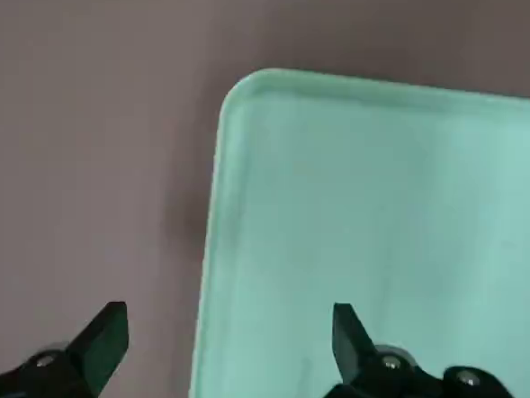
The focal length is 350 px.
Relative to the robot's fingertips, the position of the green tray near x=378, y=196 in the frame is higher.
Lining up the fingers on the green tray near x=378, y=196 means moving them 9.4 cm right and 3.9 cm up.
